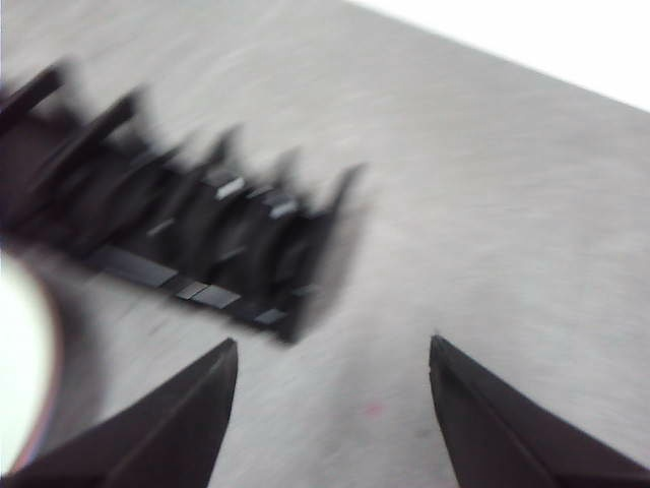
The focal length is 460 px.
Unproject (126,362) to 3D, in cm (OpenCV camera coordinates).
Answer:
(-13.5, 7.8, 30.0)

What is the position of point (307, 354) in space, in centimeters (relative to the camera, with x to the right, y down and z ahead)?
(-1.9, 8.0, 32.9)

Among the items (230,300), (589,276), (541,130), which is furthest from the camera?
(541,130)

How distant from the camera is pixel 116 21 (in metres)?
0.502

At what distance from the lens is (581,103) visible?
2.044 feet

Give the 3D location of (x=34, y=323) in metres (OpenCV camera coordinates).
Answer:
(-0.186, 0.051, 0.287)

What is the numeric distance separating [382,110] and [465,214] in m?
0.159

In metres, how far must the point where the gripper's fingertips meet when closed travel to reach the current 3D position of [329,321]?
0.228

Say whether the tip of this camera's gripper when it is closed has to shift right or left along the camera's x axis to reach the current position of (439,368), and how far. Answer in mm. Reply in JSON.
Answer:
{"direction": "right", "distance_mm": 24}

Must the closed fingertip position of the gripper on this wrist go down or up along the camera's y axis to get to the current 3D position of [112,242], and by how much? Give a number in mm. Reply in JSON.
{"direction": "up", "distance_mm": 30}

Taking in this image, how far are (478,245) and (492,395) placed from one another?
1.173ft

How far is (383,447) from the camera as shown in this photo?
30.3cm

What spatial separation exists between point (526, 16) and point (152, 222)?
55.2 cm

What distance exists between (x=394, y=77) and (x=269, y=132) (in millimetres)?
196

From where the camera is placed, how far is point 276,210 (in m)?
0.363

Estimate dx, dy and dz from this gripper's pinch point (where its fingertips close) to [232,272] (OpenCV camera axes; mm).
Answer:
(-64, -11, 161)

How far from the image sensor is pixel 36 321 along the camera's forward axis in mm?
286

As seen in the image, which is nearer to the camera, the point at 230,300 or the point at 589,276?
the point at 230,300

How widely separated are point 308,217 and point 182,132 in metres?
0.157

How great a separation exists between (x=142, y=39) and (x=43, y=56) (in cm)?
9.9

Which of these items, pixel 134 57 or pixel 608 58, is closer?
pixel 134 57

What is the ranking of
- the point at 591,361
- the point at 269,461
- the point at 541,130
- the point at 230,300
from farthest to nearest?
1. the point at 541,130
2. the point at 591,361
3. the point at 230,300
4. the point at 269,461

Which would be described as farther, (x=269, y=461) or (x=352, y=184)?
(x=352, y=184)

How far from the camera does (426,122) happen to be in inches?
20.63

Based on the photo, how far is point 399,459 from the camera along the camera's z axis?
0.301 metres

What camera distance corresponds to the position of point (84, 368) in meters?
0.292

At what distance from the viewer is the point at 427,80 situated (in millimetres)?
575
